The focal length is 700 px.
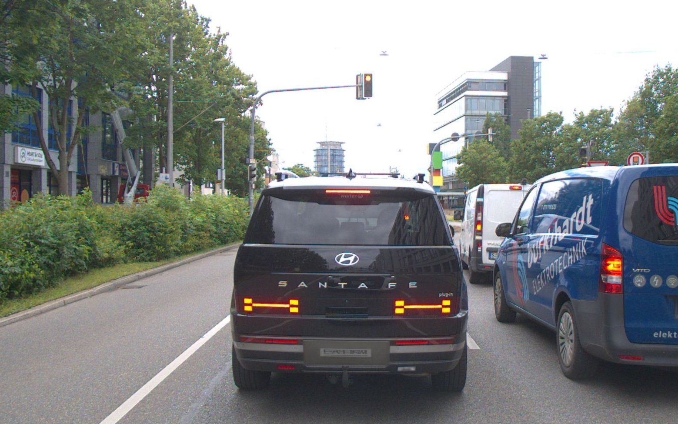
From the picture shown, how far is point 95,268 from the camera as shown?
15.7 metres

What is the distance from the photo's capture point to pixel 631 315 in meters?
5.37

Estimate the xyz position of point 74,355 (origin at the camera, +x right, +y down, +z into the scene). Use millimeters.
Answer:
(-2792, 1444, 7587)

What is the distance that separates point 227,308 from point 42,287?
4121 millimetres

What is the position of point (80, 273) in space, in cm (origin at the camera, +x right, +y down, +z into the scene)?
(-530, 120, 1476)

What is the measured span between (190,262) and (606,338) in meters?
15.2

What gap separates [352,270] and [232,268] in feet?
42.3

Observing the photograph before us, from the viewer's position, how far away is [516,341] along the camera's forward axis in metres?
7.88

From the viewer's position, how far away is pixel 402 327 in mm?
4846

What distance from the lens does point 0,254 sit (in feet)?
35.4

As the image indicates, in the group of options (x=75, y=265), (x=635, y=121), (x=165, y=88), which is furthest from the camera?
(x=635, y=121)

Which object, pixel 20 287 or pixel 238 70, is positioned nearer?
pixel 20 287

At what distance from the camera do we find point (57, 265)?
1264 cm

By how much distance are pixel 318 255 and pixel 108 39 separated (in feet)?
78.3

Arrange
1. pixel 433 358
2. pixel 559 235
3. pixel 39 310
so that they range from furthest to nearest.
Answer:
pixel 39 310
pixel 559 235
pixel 433 358

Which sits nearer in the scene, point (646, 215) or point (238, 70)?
point (646, 215)

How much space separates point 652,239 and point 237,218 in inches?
828

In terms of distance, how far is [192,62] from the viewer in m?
44.3

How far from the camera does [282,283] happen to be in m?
4.94

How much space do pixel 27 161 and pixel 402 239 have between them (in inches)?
1265

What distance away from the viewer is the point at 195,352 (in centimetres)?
736

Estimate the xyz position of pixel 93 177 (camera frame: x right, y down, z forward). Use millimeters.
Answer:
(-14693, -1967, 42914)
